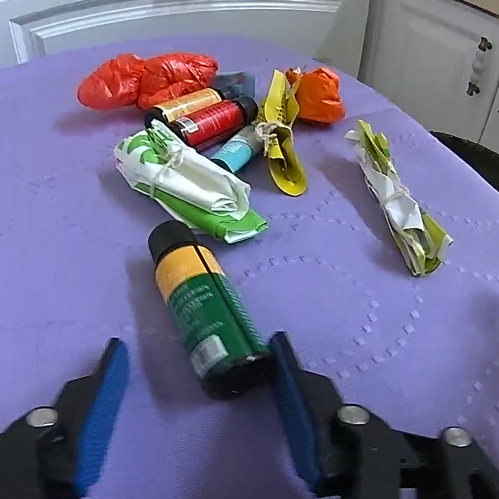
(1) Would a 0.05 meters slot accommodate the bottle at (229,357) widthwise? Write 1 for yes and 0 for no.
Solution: 1
